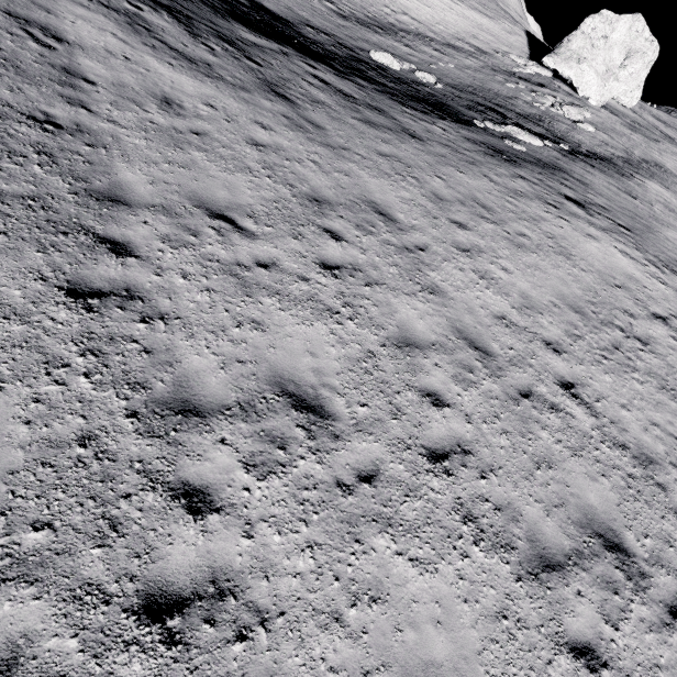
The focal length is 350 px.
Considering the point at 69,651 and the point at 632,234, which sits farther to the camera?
the point at 632,234

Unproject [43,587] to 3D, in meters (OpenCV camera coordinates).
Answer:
(-2.81, 2.37, 3.30)

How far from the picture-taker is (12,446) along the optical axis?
3.77m

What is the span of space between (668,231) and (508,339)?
15.2 m

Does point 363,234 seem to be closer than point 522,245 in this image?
Yes

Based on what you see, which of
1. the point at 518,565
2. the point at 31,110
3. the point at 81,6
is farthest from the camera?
the point at 81,6

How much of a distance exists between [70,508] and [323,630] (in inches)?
122

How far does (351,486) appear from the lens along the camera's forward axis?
497 centimetres

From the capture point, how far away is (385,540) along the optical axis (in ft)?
15.6

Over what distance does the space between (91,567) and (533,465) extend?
6.70 metres

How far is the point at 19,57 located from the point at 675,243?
23.2m

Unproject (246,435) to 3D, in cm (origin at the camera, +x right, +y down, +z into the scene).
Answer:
(-126, 134, 481)

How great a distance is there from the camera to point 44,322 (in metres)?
4.57

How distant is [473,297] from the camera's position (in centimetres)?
843

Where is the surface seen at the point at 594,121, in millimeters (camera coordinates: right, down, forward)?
(20074, -17044, 27995)

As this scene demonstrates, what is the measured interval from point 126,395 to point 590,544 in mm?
7658

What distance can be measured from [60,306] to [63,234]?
137cm

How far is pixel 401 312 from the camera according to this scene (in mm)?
7266

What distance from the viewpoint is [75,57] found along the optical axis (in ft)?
26.6

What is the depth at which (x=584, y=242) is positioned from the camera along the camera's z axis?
12.0 m

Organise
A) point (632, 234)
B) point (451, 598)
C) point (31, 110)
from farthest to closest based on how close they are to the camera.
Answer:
point (632, 234)
point (31, 110)
point (451, 598)

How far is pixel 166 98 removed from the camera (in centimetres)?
850

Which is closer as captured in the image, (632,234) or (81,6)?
(81,6)
